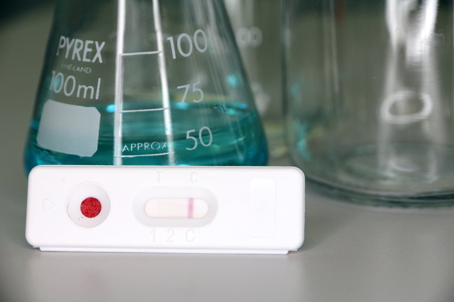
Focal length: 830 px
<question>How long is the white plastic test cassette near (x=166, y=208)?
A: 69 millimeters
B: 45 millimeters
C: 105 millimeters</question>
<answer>A</answer>
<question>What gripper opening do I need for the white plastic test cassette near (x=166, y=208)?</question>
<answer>21 millimeters</answer>
